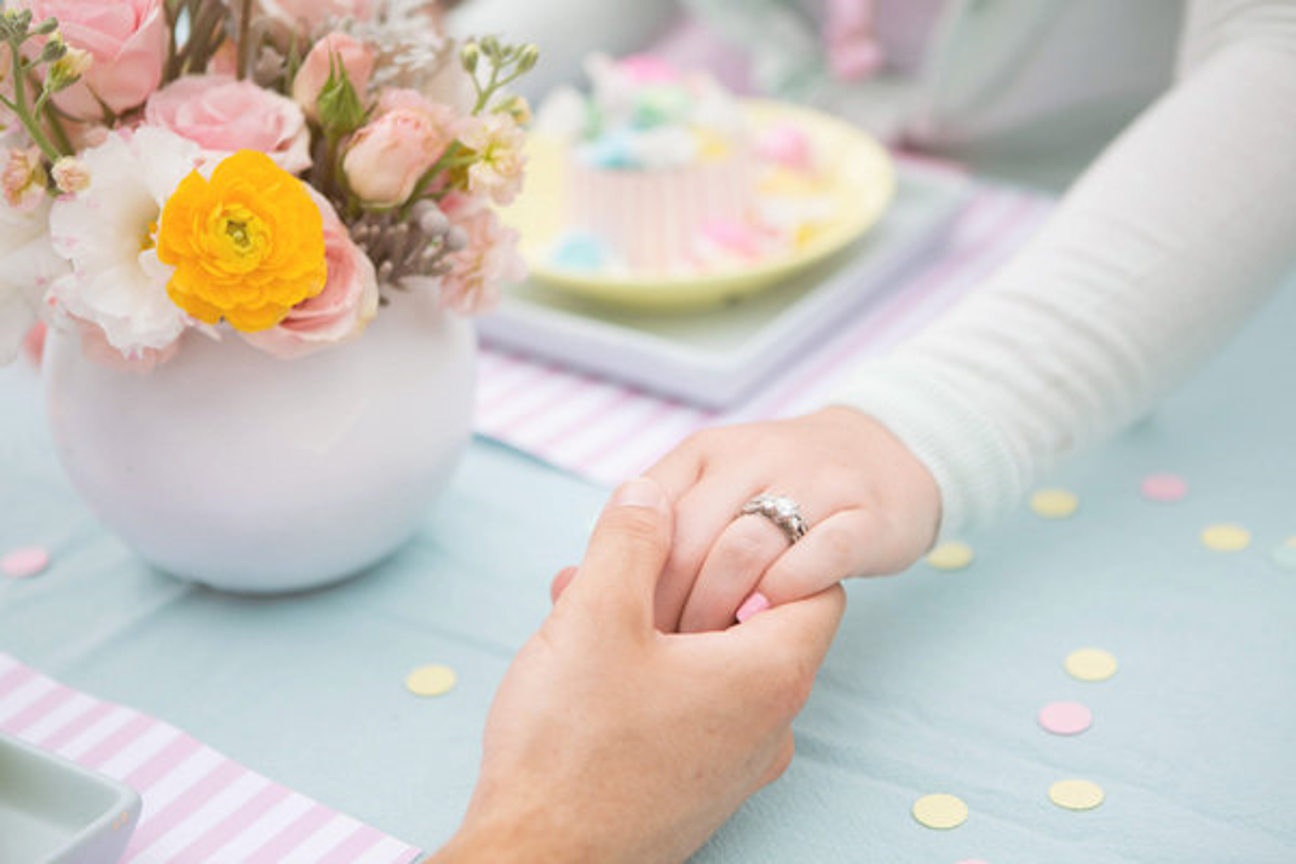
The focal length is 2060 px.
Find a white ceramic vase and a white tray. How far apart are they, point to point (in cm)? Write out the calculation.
White ceramic vase: at (268, 448), depth ≈ 76.0 cm
White tray: at (737, 327), depth ≈ 99.3 cm
Offset across the image ≈ 19.1 cm
Depth offset = 99.3 - 76.0 = 23.3 cm
Straight-line distance = sqrt(offset across the image^2 + depth offset^2) = sqrt(19.1^2 + 23.3^2) = 30.1 cm
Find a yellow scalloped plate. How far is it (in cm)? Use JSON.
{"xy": [716, 286], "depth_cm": 98.1}
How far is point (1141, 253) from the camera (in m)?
0.831
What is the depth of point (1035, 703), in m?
0.756
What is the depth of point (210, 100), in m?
0.719
